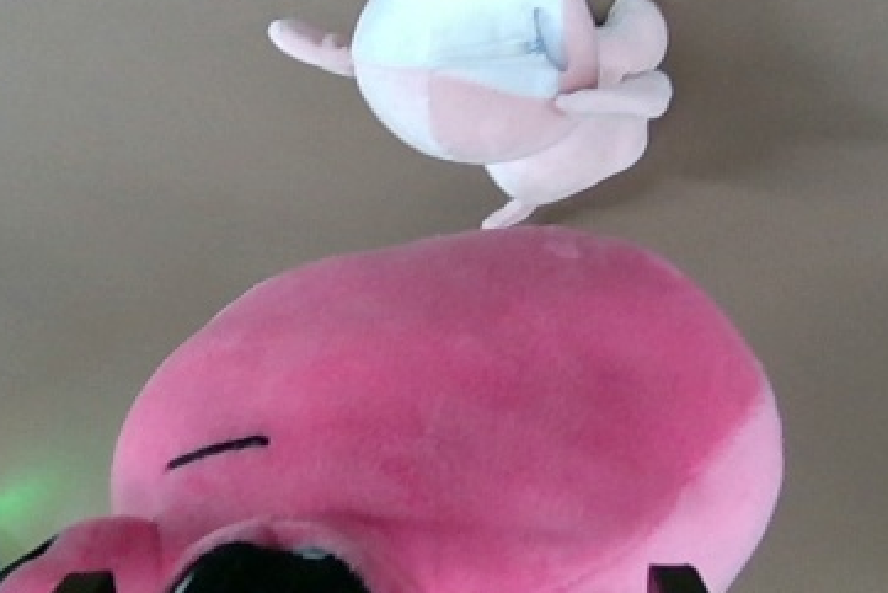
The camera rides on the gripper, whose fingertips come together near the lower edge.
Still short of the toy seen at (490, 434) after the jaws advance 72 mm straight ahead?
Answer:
No.
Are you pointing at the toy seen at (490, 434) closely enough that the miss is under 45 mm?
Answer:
Yes.
